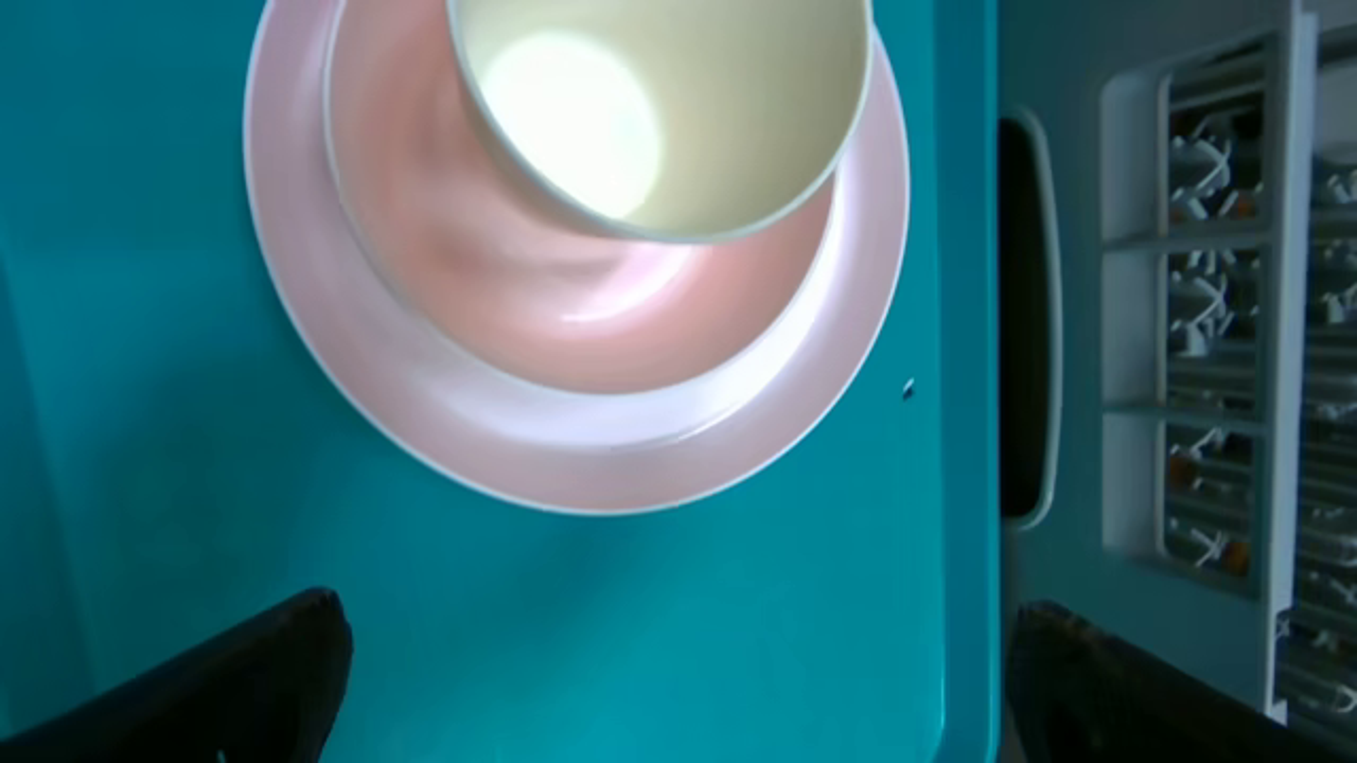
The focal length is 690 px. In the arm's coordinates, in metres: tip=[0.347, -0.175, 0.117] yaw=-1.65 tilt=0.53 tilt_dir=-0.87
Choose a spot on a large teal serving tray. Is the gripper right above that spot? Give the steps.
Large teal serving tray: pixel (755, 626)
Where the gripper would land: (531, 468)
Offset right in the image: about 0.081 m
Offset up in the image: about -0.067 m
Image right, in the arm's axes = (cos(yaw), sin(yaw)) = (cos(-1.65), sin(-1.65)) = (-0.079, -0.997)
Image up, in the arm's axes = (-sin(yaw), cos(yaw)) = (0.997, -0.079)
Move = offset right * image right + offset up * image up = 0.081 * (-0.079, -0.997) + (-0.067) * (0.997, -0.079) = (-0.073, -0.075) m
Goal = tip + move = (0.347, -0.175) + (-0.073, -0.075) = (0.274, -0.250) m
Length of the move = sqrt((-0.073)^2 + (-0.075)^2) = 0.105 m
Lined up (within 0.02 m)? 0.105 >= 0.02, so no
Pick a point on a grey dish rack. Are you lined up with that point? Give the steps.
Grey dish rack: pixel (1179, 533)
Where the gripper would land: (531, 468)
Offset right in the image: about 0.199 m
Offset up in the image: about -0.025 m
Image right, in the arm's axes = (cos(yaw), sin(yaw)) = (cos(-1.65), sin(-1.65)) = (-0.079, -0.997)
Image up, in the arm's axes = (-sin(yaw), cos(yaw)) = (0.997, -0.079)
Move = offset right * image right + offset up * image up = 0.199 * (-0.079, -0.997) + (-0.025) * (0.997, -0.079) = (-0.041, -0.196) m
Goal = tip + move = (0.347, -0.175) + (-0.041, -0.196) = (0.306, -0.371) m
Length of the move = sqrt((-0.041)^2 + (-0.196)^2) = 0.200 m
Lined up (within 0.02 m)? 0.200 >= 0.02, so no
